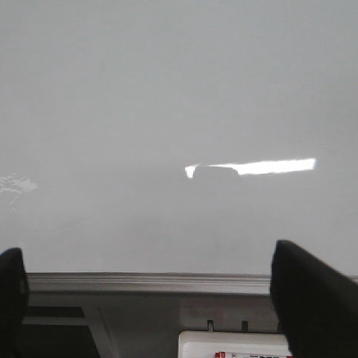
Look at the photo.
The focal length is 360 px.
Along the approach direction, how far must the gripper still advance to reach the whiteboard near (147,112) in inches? 9.7 inches
